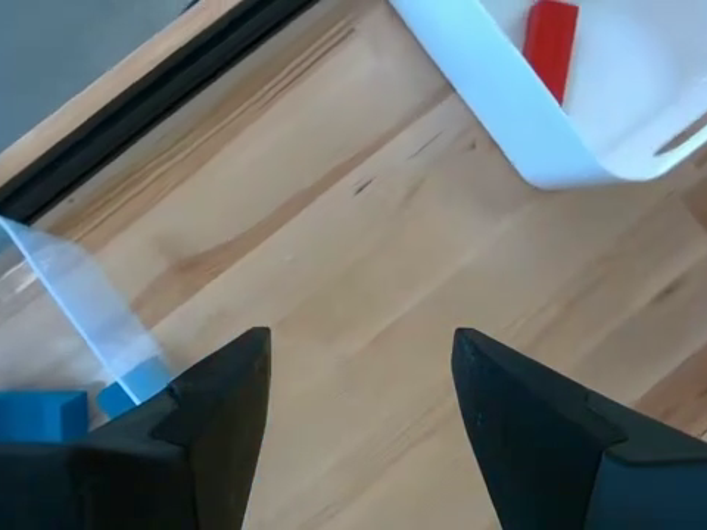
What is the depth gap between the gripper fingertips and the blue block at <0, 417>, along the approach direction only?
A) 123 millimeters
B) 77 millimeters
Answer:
A
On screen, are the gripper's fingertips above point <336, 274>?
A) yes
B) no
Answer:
B
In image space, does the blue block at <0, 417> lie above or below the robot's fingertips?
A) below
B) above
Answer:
A
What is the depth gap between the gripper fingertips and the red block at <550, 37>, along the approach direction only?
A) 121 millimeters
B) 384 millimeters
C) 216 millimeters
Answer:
C
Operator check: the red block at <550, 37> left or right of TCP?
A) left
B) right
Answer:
B
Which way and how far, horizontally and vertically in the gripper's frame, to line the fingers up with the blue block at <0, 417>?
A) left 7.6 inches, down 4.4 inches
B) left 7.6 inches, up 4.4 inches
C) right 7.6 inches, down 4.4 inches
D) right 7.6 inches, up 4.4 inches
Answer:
A
